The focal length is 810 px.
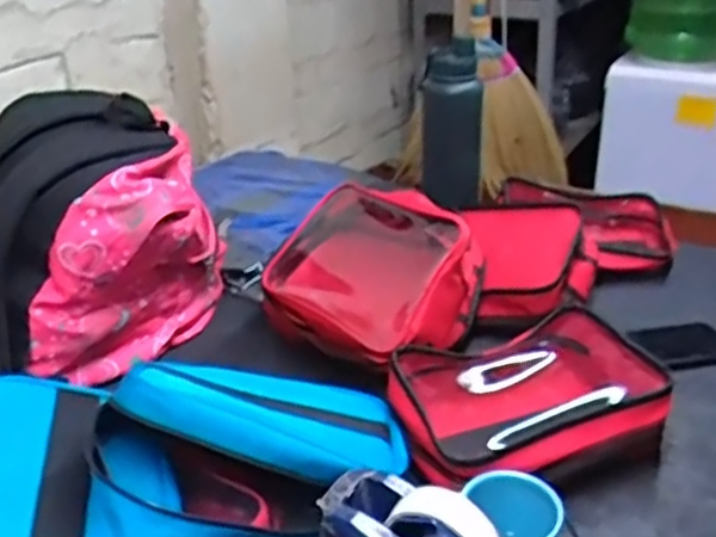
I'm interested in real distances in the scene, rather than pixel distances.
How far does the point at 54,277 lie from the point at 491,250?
1.672ft

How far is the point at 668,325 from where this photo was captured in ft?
3.330

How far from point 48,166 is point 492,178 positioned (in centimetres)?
137.5

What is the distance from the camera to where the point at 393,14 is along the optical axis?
2375mm

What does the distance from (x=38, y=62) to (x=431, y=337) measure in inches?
34.67

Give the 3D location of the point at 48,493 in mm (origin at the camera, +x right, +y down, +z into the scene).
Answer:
(-232, 169, 612)

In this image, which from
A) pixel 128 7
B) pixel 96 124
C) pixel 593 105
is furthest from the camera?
pixel 593 105

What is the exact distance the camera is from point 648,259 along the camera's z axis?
3.662ft

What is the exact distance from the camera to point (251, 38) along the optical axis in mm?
1690

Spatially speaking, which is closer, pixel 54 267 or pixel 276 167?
pixel 54 267

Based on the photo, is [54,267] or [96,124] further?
[96,124]

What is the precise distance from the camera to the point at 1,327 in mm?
815

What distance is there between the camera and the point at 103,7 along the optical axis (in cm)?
141.0

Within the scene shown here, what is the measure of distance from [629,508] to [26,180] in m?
0.654

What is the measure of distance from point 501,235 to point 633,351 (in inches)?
10.58

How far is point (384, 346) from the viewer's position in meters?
0.826

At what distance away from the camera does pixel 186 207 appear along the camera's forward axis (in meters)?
0.912

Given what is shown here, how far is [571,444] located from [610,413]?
0.046 m

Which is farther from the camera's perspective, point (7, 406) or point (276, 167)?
point (276, 167)

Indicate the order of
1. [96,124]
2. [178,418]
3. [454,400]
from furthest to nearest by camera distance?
[96,124], [454,400], [178,418]

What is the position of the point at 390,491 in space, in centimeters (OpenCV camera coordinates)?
(2.4, 16.0, 58.1)

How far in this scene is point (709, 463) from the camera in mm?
755

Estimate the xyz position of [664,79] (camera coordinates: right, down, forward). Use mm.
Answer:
(672, -415, 1755)
